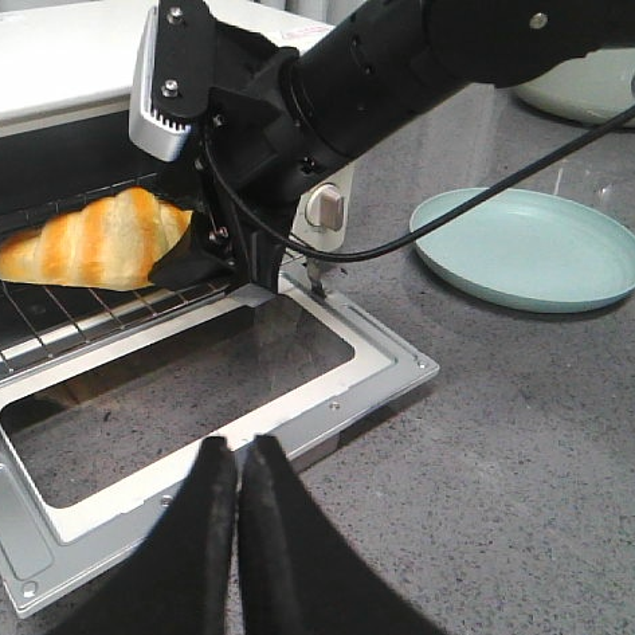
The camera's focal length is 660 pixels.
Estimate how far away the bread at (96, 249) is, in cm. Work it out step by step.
True size ≈ 5.2 cm
Edges: (82, 211), (111, 289)
Apparent size = √((111 − 82)² + (289 − 211)²) = 83 px
Distance = focal length × true size ÷ apparent size = 660 × 5.2 ÷ 83 = 41.3 cm
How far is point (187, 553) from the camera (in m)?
0.076
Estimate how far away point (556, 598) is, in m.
0.342
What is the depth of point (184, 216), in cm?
43.4
